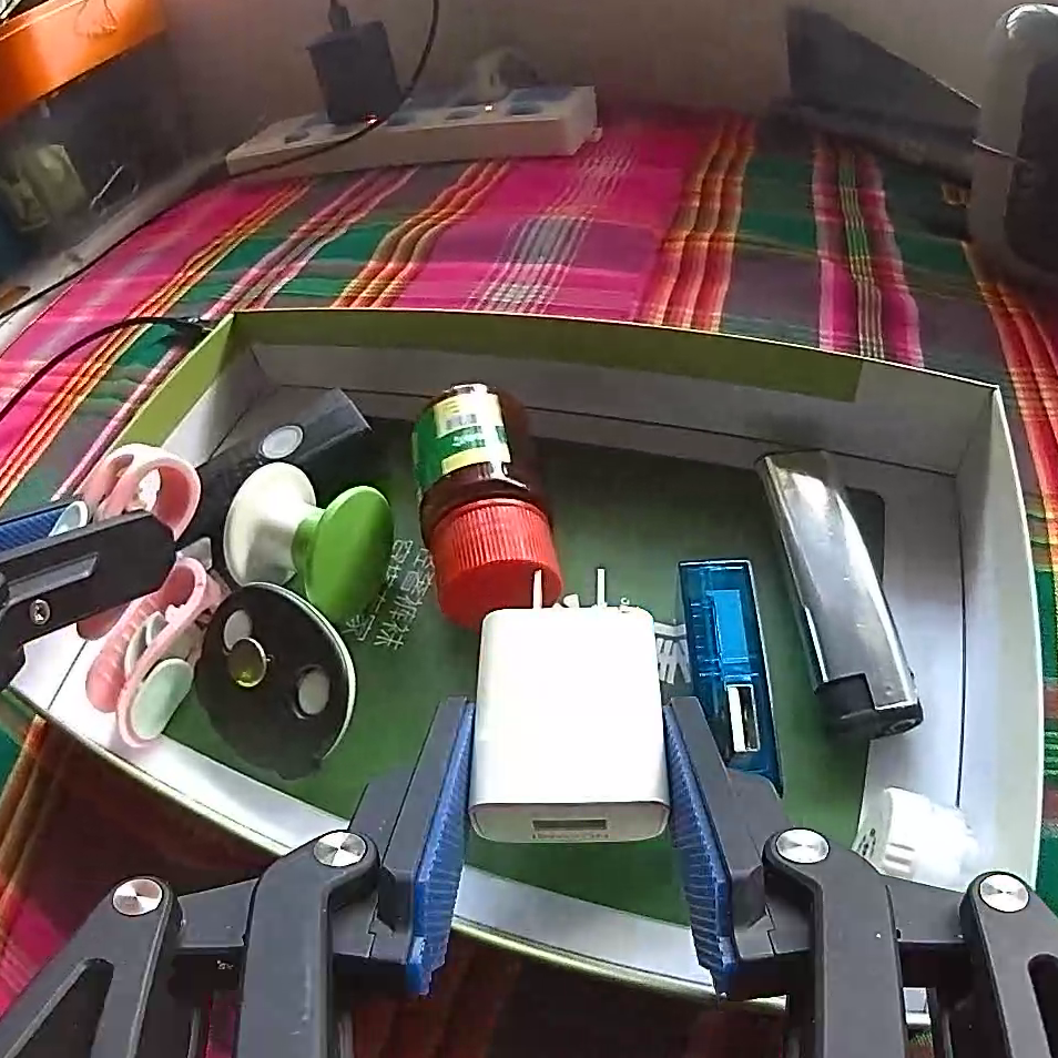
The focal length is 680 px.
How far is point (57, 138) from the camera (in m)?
0.357
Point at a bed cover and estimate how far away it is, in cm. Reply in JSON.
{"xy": [722, 220], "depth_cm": 28.0}
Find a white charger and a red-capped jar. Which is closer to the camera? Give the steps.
White charger: pixel (568, 711), depth ≈ 11.4 cm
Red-capped jar: pixel (482, 506), depth ≈ 14.6 cm
Depths: 11.4 < 14.6
Closer: white charger
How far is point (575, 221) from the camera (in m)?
0.284
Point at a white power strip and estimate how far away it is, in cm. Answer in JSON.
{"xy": [538, 120], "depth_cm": 33.1}
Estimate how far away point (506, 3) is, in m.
0.359
